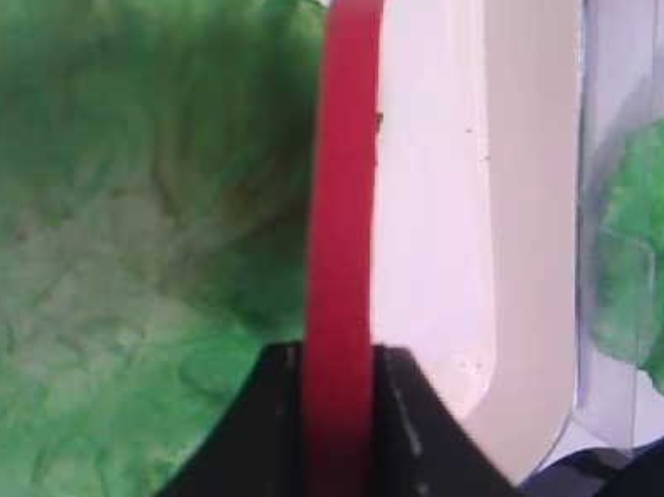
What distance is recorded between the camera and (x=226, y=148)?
0.151 meters

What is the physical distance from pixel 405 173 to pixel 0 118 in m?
0.108

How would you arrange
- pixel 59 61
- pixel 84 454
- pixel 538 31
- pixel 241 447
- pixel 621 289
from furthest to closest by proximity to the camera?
pixel 621 289
pixel 538 31
pixel 84 454
pixel 59 61
pixel 241 447

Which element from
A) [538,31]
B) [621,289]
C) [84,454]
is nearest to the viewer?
[84,454]

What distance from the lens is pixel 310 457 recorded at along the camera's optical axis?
9.8 centimetres

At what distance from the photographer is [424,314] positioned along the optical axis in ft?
0.776

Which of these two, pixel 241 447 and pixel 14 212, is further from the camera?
pixel 14 212

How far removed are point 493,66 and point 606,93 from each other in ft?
0.106

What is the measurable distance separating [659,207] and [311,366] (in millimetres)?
187

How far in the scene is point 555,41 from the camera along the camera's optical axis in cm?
20.3

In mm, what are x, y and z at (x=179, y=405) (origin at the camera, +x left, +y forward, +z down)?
(32, 177, 33)

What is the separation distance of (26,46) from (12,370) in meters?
0.060

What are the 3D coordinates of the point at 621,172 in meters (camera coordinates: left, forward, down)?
(-0.084, 0.239, -0.022)

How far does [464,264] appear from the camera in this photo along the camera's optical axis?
9.32 inches

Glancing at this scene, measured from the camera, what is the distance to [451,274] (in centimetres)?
23.6

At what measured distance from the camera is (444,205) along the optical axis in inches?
8.78

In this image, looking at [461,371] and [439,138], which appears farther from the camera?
[461,371]

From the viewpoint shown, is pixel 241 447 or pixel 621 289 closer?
pixel 241 447

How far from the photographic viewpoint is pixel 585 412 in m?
0.279

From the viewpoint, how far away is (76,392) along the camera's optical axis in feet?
0.532

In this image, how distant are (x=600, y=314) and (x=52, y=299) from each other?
166 millimetres

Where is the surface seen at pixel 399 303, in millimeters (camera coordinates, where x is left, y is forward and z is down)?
(-19, 229, 15)

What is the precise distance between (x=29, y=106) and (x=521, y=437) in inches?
7.19
